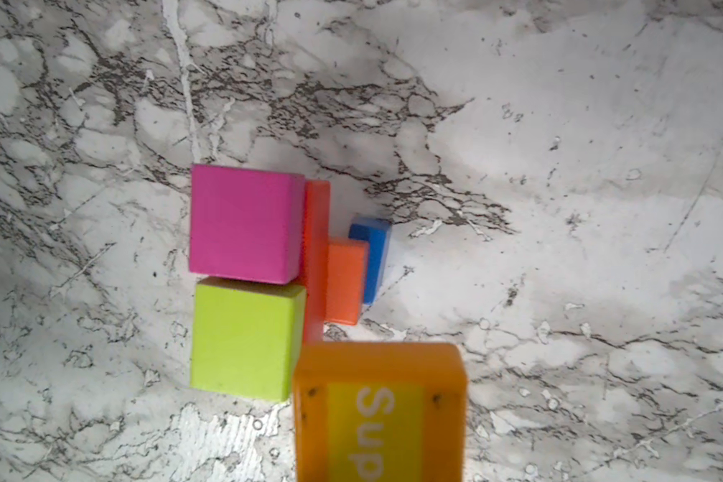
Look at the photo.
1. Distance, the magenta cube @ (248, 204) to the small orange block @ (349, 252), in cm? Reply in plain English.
The segment joining the magenta cube @ (248, 204) and the small orange block @ (349, 252) has a length of 5.5 cm.
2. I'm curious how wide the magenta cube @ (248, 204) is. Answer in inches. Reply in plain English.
The span of the magenta cube @ (248, 204) from edge to edge is 1.2 in.
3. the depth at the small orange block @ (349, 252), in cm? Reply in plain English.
Seen from the camera, the small orange block @ (349, 252) lies at a depth of 18.1 cm.
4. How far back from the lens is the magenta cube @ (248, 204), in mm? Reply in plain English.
The z-distance from the camera to the magenta cube @ (248, 204) is 133 mm.
